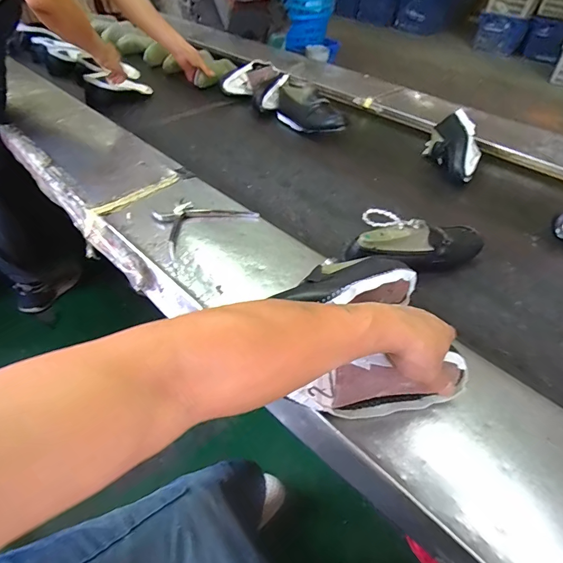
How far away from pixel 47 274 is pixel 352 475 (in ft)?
4.786

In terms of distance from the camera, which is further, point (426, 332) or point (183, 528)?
point (183, 528)

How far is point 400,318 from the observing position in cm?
37.6

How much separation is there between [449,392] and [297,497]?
0.756 m

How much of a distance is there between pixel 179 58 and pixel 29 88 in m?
0.494

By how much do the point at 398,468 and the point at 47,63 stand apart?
1.899m

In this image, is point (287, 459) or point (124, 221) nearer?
point (124, 221)

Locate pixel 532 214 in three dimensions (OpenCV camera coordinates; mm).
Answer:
(536, -146, 888)

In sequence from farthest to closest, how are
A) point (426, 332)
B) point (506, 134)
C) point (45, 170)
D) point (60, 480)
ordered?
1. point (506, 134)
2. point (45, 170)
3. point (426, 332)
4. point (60, 480)

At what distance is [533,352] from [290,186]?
1.806 ft

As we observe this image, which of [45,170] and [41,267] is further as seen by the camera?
[41,267]

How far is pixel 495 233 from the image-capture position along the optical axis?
82.7 centimetres

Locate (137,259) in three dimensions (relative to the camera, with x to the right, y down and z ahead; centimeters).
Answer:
(-23.7, -3.7, 62.5)

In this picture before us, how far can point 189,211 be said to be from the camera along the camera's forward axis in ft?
2.347

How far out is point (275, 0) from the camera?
223.4cm

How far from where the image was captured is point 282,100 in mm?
1162

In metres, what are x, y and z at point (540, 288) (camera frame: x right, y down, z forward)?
(0.442, 0.012, 0.714)

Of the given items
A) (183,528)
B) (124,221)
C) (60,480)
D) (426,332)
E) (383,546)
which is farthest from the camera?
(383,546)

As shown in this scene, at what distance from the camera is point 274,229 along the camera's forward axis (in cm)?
71.1

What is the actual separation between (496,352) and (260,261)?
0.373 metres

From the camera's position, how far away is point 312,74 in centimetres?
128.6

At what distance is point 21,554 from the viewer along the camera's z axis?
457mm

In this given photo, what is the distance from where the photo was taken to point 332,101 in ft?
4.070
